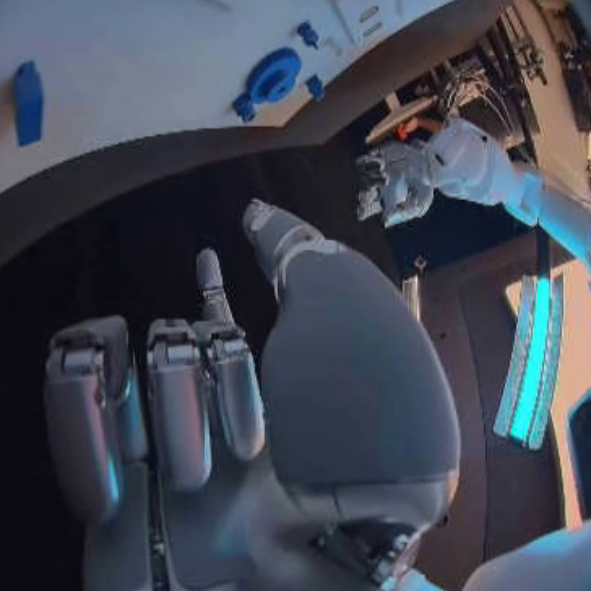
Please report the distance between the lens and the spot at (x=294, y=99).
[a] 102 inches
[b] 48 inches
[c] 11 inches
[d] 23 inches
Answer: [c]
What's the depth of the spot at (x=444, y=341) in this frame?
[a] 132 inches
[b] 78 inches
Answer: [b]
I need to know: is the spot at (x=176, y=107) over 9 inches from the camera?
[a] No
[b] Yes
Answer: [a]
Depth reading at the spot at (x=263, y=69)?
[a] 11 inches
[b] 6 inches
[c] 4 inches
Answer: [b]
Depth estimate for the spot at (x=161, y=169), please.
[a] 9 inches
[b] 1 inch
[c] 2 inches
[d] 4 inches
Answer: [a]
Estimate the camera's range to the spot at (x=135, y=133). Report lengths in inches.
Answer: 5 inches.
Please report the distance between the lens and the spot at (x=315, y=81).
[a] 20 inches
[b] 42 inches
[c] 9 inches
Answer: [c]
